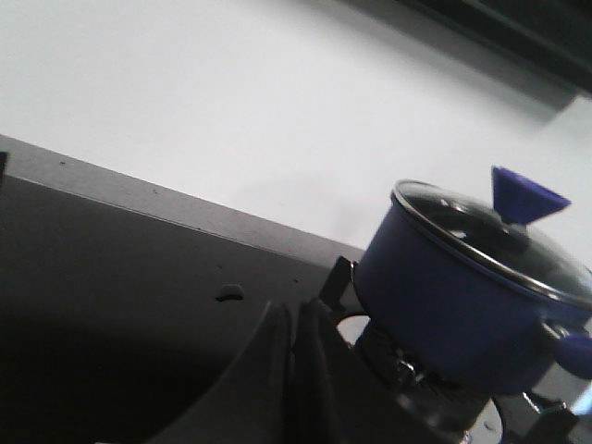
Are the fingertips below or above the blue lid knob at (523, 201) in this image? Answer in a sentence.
In the image, the fingertips are below the blue lid knob at (523, 201).
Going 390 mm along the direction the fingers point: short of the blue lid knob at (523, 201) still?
No
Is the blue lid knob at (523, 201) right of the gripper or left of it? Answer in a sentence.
With respect to the fingers, the blue lid knob at (523, 201) is located on the right.
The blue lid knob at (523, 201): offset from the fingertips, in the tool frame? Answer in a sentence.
The fingertips will meet the blue lid knob at (523, 201) after a gripper-frame move of 161 mm right, 39 mm down and 200 mm forward.
